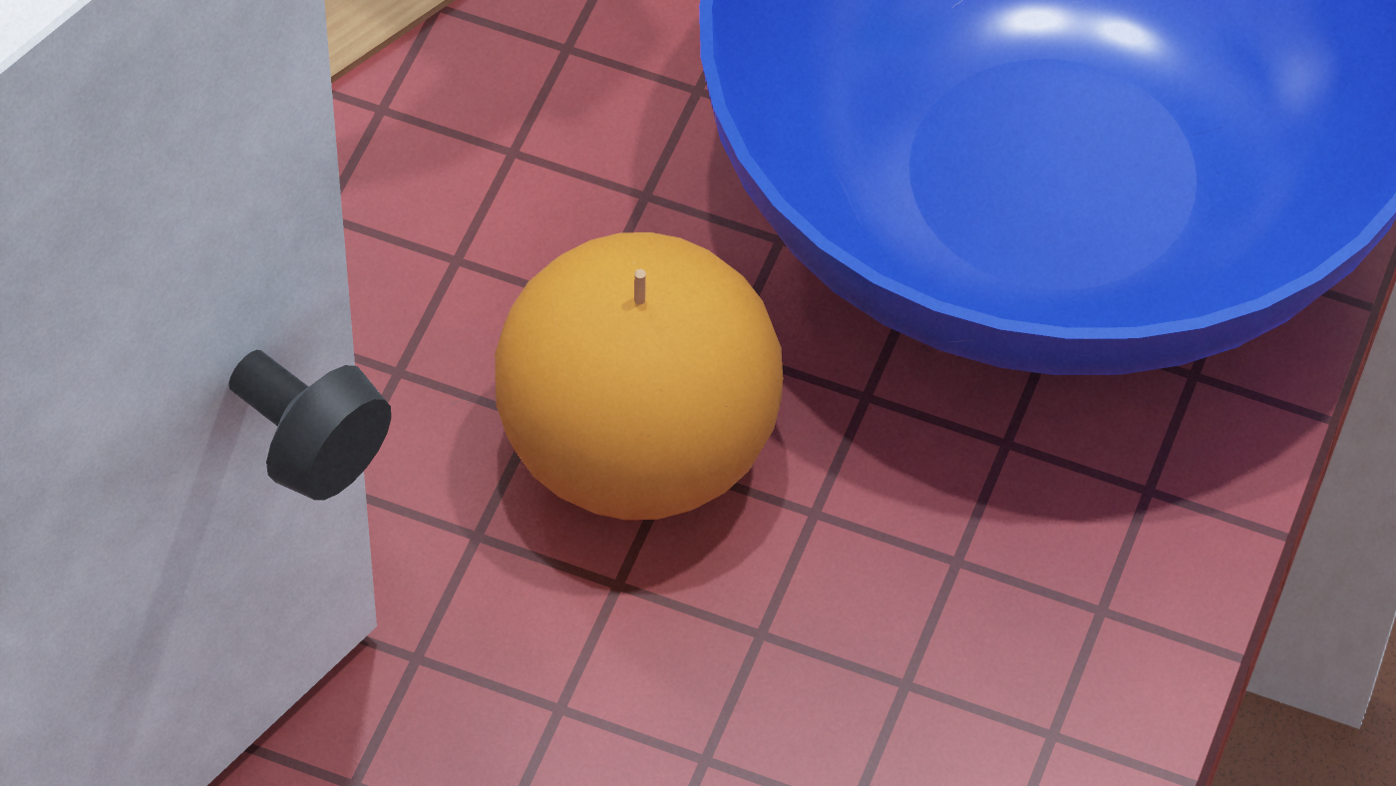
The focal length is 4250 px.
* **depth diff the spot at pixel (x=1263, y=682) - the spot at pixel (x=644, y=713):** 1084 mm.
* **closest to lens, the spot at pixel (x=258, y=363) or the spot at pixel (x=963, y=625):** The spot at pixel (x=258, y=363).
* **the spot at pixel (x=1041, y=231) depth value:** 1032 mm.
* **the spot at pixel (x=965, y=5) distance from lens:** 1064 mm.
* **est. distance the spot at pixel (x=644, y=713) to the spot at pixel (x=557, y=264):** 103 mm.
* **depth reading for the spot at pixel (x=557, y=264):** 965 mm.
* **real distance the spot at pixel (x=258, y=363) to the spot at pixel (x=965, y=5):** 291 mm.
